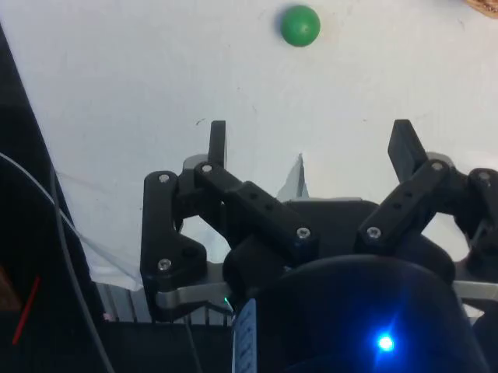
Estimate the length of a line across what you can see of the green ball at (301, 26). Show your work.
Actual size ≈ 4.2 cm
Endpoints: (281, 26), (320, 26)
Size in pixels = 320 - 281 = 39 px
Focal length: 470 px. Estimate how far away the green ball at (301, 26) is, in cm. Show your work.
Distance from the camera = focal length * actual size / size in pixels = 470 * 4.2 / 39 = 50.6 cm
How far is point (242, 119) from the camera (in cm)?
64.8
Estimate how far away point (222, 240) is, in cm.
83.2
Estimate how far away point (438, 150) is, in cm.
67.4
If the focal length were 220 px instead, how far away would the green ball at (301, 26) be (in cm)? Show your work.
Distance from the camera = focal length * actual size / size in pixels = 220 * 4.2 / 39 = 23.7 cm
